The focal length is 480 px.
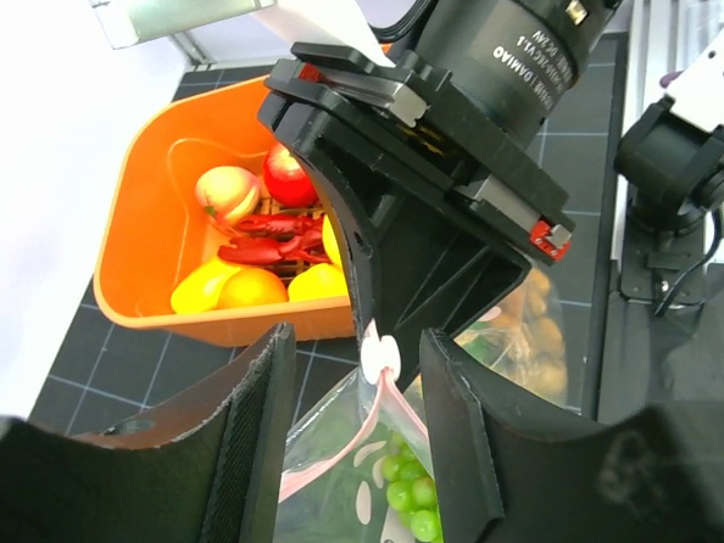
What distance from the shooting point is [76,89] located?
0.710 meters

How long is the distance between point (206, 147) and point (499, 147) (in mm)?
544

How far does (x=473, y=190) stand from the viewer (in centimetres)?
13.9

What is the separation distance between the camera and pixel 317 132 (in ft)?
0.388

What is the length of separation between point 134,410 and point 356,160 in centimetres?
59.9

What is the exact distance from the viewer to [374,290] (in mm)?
158

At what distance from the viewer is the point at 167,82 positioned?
85.8 cm

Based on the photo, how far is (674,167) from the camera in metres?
0.364

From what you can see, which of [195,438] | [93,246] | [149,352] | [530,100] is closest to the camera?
[195,438]

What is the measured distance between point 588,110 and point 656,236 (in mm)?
186

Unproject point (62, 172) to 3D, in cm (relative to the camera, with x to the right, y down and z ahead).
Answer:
(-44.0, -14.6, 70.4)

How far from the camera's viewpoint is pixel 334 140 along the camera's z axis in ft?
0.396

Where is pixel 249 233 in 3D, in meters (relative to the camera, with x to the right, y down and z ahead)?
(-0.139, -0.047, 0.593)

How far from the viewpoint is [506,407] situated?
0.266ft

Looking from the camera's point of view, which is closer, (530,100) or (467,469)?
(467,469)

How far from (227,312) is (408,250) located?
11.33 inches

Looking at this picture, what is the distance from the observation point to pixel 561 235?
0.156 meters

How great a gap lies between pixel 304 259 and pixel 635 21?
50.3 centimetres

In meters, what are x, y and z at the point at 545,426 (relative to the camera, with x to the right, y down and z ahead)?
(0.026, 0.022, 0.068)

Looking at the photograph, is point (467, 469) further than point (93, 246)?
No

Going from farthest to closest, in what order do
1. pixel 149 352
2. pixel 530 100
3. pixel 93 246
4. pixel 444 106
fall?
pixel 93 246
pixel 149 352
pixel 530 100
pixel 444 106

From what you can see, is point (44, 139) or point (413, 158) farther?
point (44, 139)

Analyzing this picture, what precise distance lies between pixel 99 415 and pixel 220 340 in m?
0.235
